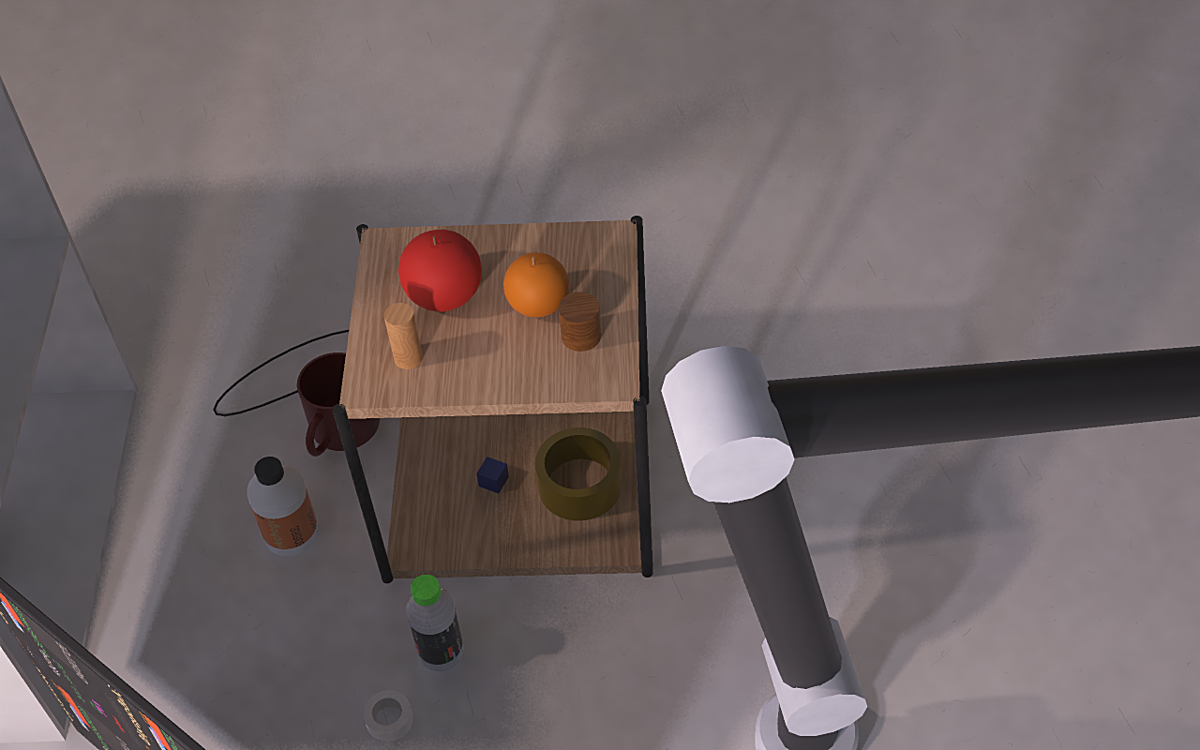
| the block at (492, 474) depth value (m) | 1.85 |
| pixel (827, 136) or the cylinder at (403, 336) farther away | pixel (827, 136) |
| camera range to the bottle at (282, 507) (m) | 1.77 |
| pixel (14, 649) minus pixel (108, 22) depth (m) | -0.69 |
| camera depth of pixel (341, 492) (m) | 1.90 |
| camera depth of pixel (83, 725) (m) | 1.56 |
